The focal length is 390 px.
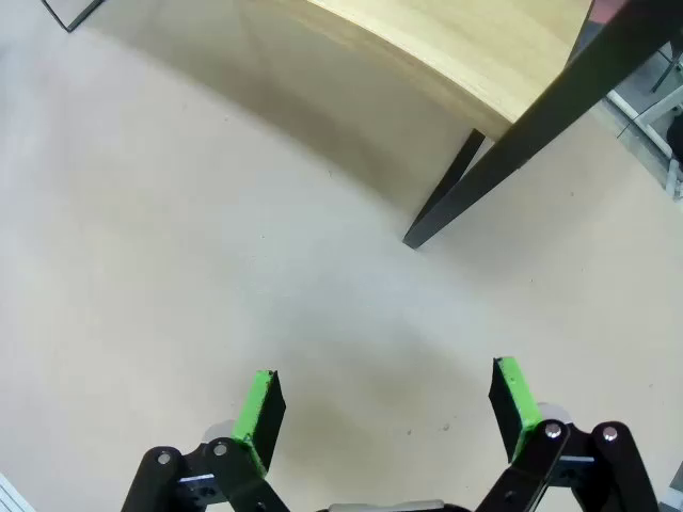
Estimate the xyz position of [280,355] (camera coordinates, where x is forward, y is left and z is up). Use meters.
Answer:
(0.239, 0.033, -0.057)

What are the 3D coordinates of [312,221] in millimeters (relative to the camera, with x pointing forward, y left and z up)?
(252, 13, 29)

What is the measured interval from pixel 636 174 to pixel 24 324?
534mm

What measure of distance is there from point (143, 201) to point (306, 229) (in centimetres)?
11.9

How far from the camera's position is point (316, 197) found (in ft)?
0.833

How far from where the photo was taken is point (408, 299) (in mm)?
247

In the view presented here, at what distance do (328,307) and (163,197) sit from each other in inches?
5.40

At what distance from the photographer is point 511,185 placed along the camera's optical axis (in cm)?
26.0

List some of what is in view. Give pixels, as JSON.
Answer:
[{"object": "shelf legs", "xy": [459, 191]}]

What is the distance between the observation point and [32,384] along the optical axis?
0.748 feet

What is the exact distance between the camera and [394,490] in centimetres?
22.9

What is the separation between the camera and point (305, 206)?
0.829 feet

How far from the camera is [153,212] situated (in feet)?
0.819

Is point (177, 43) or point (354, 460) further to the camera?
point (177, 43)

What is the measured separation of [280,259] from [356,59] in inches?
6.50

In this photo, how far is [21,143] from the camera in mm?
256
